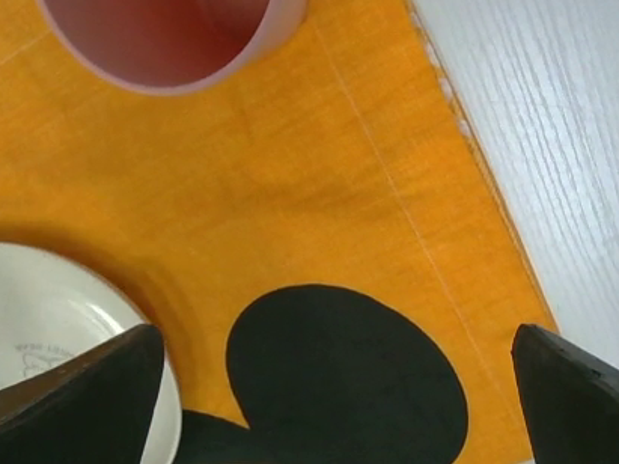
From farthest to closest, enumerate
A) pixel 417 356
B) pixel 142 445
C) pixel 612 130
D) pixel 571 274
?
pixel 417 356 → pixel 571 274 → pixel 612 130 → pixel 142 445

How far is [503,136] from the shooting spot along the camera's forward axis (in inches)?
12.25

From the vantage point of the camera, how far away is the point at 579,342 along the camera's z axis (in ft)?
1.108

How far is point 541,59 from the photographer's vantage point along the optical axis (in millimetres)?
298

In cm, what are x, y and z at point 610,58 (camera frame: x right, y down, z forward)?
(15.4, -8.9, 29.2)

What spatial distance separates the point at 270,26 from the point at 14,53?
209 millimetres

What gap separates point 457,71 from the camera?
0.306m

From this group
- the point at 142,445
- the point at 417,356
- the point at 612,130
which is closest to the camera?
the point at 142,445

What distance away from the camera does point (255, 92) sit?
324 mm

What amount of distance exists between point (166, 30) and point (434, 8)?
133 millimetres

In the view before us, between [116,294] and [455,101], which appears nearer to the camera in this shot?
[455,101]

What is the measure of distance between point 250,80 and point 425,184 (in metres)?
0.110

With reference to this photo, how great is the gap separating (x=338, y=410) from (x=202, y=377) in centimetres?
8.9

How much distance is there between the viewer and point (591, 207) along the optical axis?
0.315 m

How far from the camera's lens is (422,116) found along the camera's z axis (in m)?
0.314

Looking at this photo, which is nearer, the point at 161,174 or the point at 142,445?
the point at 142,445

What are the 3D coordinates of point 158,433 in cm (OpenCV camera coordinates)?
(-9.6, 13.0, 38.2)

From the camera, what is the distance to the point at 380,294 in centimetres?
34.6

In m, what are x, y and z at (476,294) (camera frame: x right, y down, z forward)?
(0.098, 0.036, 0.337)

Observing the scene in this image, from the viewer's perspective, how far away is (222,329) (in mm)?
368

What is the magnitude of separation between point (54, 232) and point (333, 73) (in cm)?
19.3

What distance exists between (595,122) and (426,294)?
0.131m

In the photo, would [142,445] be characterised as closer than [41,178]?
Yes
